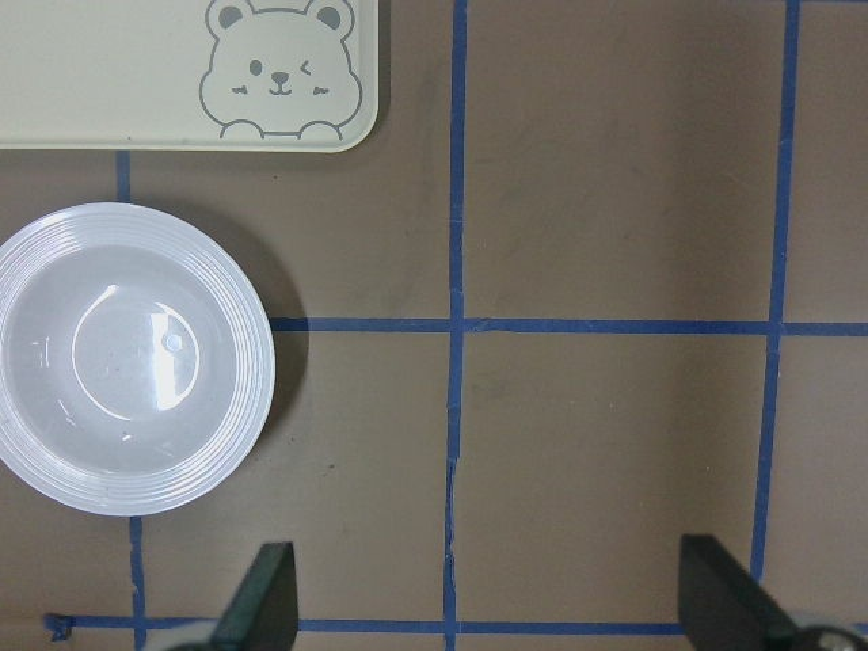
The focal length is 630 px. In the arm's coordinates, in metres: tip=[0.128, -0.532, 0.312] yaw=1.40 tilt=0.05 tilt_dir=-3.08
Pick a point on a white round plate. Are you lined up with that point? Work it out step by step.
White round plate: at (137, 346)
Spot straight below the gripper: (459, 383)
Gap right in the image ≈ -0.238 m
Gap up in the image ≈ 0.033 m
Image right, in the arm's axes = (cos(yaw), sin(yaw)) = (cos(1.40), sin(1.40)) = (0.170, 0.985)
Image up, in the arm's axes = (-sin(yaw), cos(yaw)) = (-0.985, 0.170)
Move = gap right * image right + gap up * image up = -0.238 * (0.170, 0.985) + 0.033 * (-0.985, 0.170) = (-0.073, -0.229) m
New position = tip + move = (0.128, -0.532) + (-0.073, -0.229) = (0.055, -0.761) m
Distance to move = sqrt((-0.073)^2 + (-0.229)^2) = 0.240 m
Lined up (within 0.02 m)? 0.240 >= 0.02, so no
